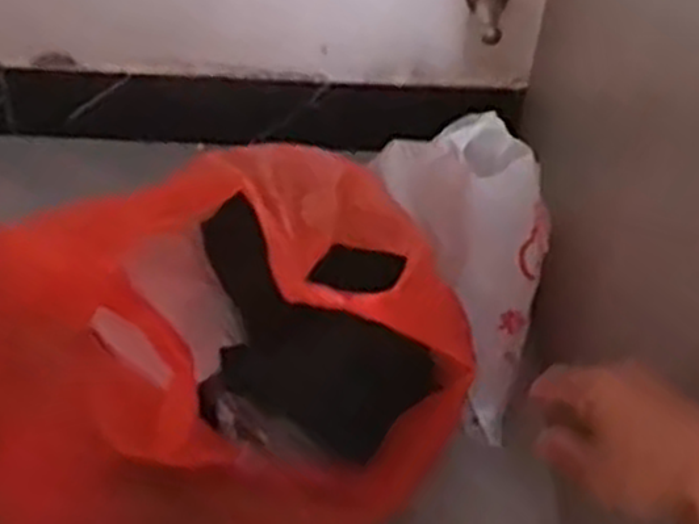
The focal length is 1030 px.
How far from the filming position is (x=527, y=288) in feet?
2.87

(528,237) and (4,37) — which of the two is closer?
(528,237)

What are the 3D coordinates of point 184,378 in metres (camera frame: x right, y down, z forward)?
(-0.118, 0.084, 0.753)

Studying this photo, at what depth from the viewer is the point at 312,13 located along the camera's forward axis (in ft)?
3.46

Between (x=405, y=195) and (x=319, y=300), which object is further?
(x=405, y=195)

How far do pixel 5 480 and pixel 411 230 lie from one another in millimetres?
357

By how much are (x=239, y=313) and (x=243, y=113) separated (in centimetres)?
39.2

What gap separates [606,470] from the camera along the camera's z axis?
0.50 m

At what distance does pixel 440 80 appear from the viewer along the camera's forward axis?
110.6cm

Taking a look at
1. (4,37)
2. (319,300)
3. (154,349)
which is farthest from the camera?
(4,37)

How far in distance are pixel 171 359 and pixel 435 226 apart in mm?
238

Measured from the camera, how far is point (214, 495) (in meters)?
0.80

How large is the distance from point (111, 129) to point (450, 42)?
423 mm

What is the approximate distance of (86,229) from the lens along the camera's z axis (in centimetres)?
76.0

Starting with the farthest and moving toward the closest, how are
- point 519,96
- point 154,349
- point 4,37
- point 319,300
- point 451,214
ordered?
point 4,37 → point 519,96 → point 451,214 → point 154,349 → point 319,300

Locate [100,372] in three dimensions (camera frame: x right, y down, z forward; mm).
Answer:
(-178, 78, 751)

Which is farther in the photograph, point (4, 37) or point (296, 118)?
point (4, 37)

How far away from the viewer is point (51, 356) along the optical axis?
75.8cm

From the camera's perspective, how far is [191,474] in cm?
79.4

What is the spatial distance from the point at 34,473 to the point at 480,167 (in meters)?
0.41

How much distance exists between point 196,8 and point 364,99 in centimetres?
22.5

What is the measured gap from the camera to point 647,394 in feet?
1.61

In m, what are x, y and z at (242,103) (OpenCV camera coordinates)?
(-0.122, -0.181, 1.169)
